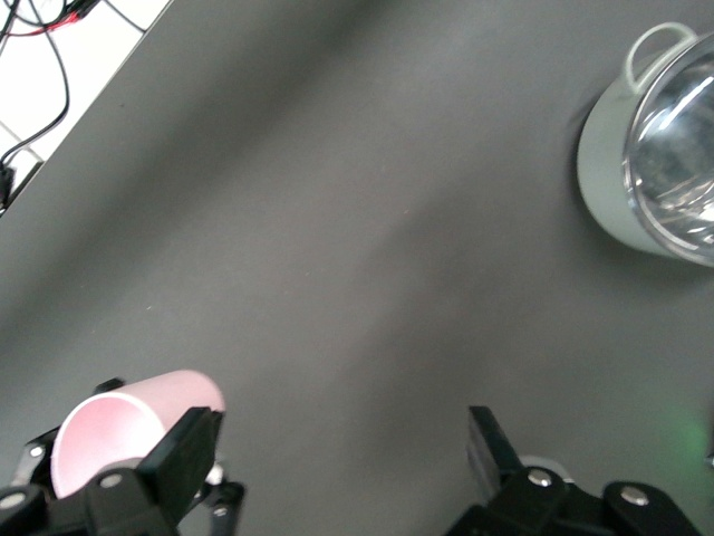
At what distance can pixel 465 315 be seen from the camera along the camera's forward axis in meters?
0.62

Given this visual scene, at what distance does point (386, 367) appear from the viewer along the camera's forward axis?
0.64 meters

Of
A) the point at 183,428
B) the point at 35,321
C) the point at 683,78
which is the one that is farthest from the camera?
the point at 35,321

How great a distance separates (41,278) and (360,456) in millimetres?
558

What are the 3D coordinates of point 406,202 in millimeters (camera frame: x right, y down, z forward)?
(63, -91, 587)

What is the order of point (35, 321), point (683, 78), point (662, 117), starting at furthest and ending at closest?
point (35, 321) > point (662, 117) > point (683, 78)

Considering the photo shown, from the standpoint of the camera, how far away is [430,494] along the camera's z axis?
68.1 centimetres

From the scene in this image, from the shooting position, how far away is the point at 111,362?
670 mm

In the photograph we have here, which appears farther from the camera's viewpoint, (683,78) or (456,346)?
(456,346)

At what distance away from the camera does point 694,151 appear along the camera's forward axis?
52.8cm

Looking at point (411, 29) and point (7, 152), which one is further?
point (7, 152)

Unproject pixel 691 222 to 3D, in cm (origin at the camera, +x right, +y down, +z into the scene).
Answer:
(40.3, -5.7, 52.1)

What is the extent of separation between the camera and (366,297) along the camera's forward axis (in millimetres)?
620

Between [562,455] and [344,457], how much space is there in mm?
336

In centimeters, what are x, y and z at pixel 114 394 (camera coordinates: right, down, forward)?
(-12.4, 6.3, 21.6)

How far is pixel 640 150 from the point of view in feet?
1.74

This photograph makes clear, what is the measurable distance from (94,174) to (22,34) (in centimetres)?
19.8

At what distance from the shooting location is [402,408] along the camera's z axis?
65.3cm

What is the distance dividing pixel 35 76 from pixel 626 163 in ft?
2.46

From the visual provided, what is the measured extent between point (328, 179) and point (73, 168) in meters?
0.37

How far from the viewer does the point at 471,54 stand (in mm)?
542

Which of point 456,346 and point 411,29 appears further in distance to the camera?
point 456,346

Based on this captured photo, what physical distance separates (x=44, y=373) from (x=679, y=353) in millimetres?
962
